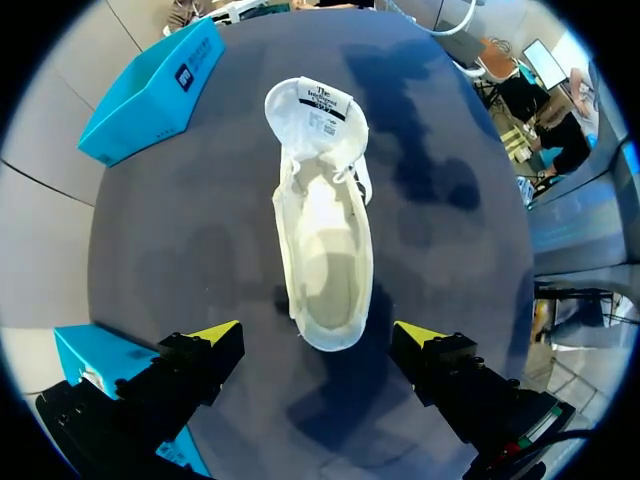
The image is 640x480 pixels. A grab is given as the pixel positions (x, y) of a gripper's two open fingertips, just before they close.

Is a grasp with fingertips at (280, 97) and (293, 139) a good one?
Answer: Yes

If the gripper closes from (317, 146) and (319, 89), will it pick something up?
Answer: Yes

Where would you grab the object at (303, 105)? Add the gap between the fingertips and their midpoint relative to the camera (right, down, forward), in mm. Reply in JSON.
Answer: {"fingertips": [[264, 186], [314, 223]], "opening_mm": 58, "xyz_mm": [-25, -35, 174]}

